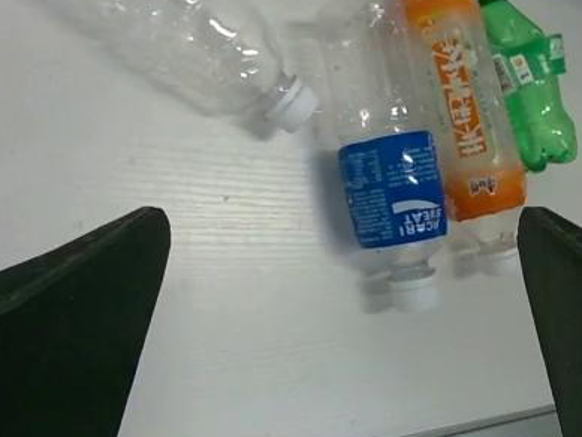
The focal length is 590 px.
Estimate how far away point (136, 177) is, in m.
0.34
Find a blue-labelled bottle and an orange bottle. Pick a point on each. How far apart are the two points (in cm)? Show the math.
Blue-labelled bottle: at (376, 112), depth ≈ 42.2 cm
Orange bottle: at (485, 177), depth ≈ 39.3 cm
Gap across the image ≈ 8.6 cm
Depth gap = 42.2 − 39.3 = 2.9 cm
Total distance = √(gap across the image² + depth gap²) = √(8.6² + 2.9²) = 9.1 cm
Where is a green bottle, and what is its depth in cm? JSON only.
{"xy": [528, 57], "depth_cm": 43.5}
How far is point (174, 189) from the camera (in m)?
0.35
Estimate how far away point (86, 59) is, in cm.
33.8
